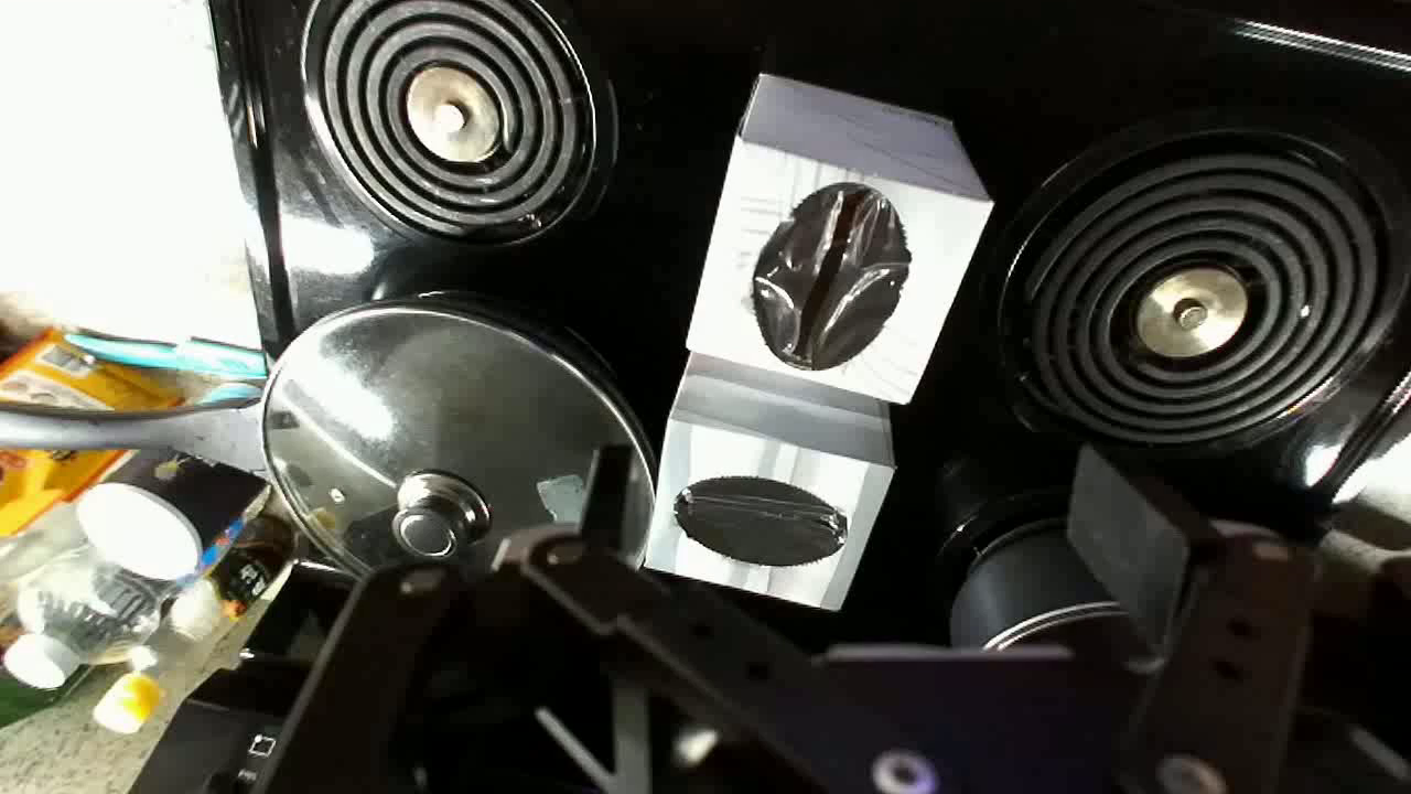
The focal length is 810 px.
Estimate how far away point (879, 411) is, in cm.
45.5
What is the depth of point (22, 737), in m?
0.621
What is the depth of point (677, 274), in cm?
50.8
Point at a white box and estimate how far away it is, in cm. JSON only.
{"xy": [820, 139], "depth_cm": 35.7}
